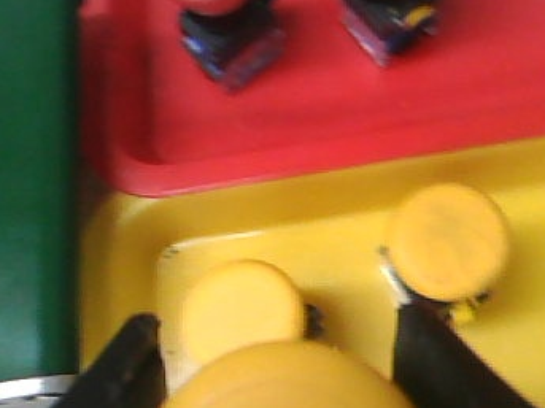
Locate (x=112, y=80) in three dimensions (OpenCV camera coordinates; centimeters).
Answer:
(-6.7, -5.2, 32.6)

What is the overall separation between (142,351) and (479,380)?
0.041m

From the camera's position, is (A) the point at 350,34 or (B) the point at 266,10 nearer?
(B) the point at 266,10

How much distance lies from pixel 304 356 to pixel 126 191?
224mm

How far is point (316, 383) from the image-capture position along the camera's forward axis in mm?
91

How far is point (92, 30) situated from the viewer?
334 mm

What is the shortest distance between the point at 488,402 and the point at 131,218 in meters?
0.237

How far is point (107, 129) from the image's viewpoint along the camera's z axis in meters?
0.318

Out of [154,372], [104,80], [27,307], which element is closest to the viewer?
[154,372]

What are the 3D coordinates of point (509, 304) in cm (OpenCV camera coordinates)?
(9.3, 3.9, 31.1)

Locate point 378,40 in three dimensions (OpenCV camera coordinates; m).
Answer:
(0.045, -0.069, 0.324)

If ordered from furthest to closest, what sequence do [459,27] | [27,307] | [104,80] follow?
[459,27]
[104,80]
[27,307]

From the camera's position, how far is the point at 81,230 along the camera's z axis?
0.283 metres

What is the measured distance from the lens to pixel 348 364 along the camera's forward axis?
0.095 meters

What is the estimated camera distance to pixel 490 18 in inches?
13.63

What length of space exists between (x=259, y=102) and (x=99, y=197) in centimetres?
8.3

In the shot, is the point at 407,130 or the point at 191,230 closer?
the point at 407,130

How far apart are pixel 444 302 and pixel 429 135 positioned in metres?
0.073

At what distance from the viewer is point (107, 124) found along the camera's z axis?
1.045 ft

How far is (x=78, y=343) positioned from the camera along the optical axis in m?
0.269

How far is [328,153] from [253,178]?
0.101ft

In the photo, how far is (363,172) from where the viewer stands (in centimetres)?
30.4
